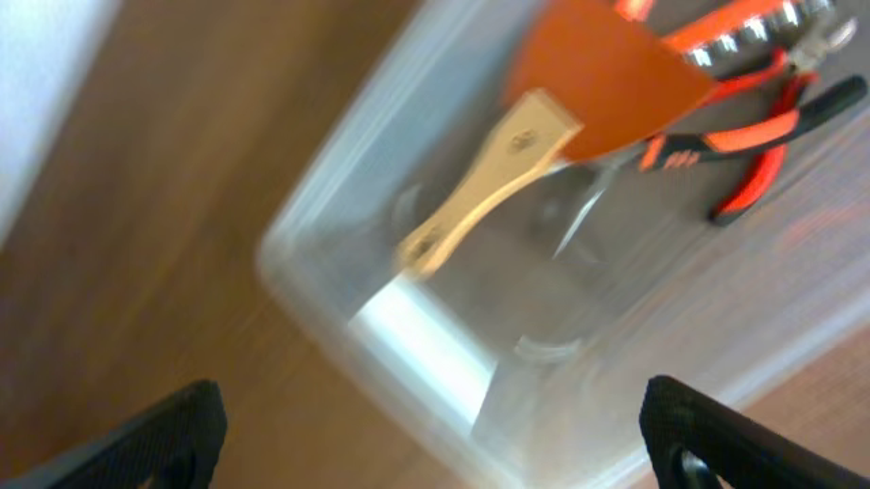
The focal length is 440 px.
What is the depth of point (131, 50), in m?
0.336
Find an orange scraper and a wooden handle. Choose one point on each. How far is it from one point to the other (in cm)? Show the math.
Orange scraper: at (602, 86), depth ≈ 22.8 cm
Wooden handle: at (536, 129), depth ≈ 24.0 cm
Gap in the image plane ≈ 3.7 cm
Depth gap = 24.0 - 22.8 = 1.2 cm
Total distance = sqrt(gap in the image plane^2 + depth gap^2) = sqrt(3.7^2 + 1.2^2) = 3.9 cm
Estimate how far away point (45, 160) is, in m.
0.381
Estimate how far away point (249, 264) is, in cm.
34.3
